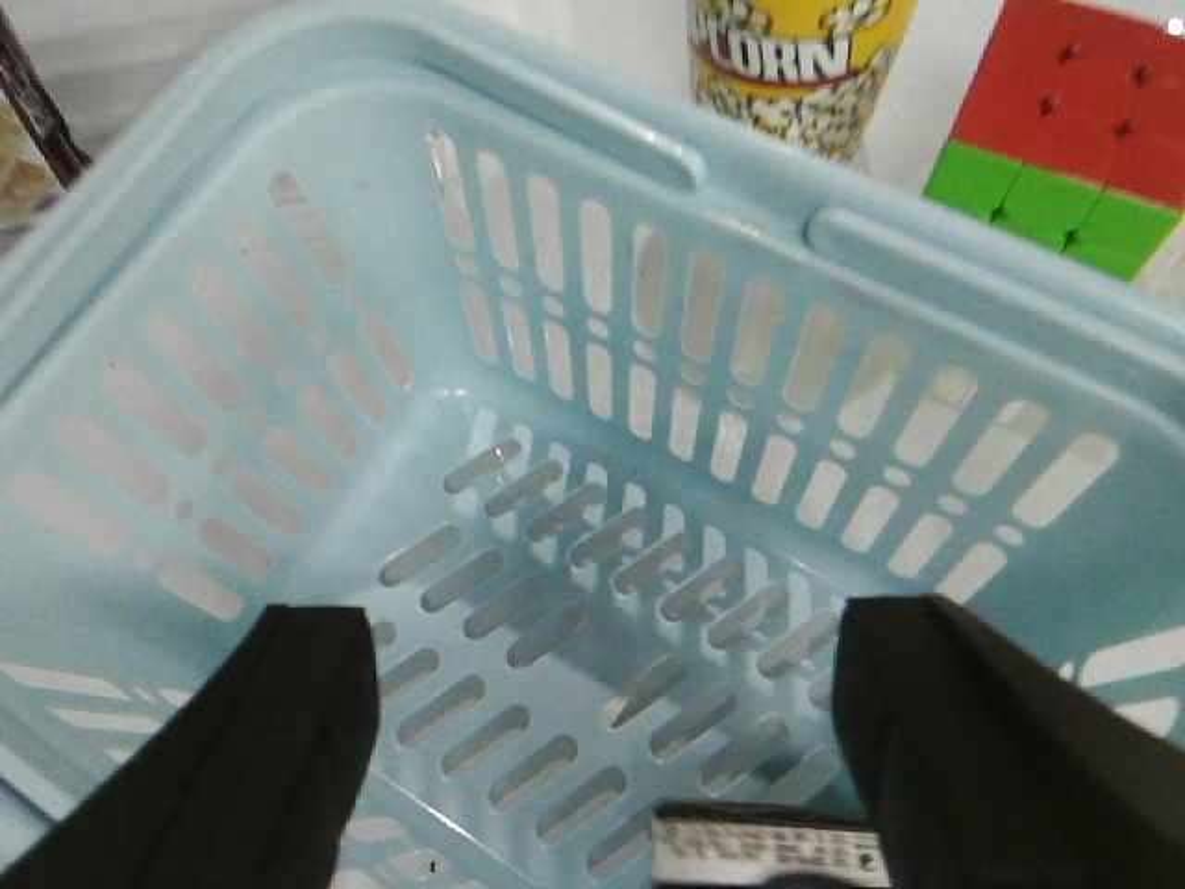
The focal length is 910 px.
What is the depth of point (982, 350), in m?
0.233
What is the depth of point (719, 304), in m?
0.276
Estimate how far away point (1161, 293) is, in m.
0.420
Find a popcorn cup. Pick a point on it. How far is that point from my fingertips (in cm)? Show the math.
Where the fingertips would meet: at (610, 673), depth: about 11.7 cm
Popcorn cup: at (797, 69), depth: about 37.6 cm
Ahead = object depth - fingertip depth = 37.6 - 11.7 = 25.9 cm
Right of the fingertips: about 8.3 cm
Down from the fingertips: about -17.7 cm
Distance = sqrt(ahead^2 + right^2 + down^2) = sqrt(25.9^2 + 8.3^2 + (-17.7)^2) = 32.4 cm
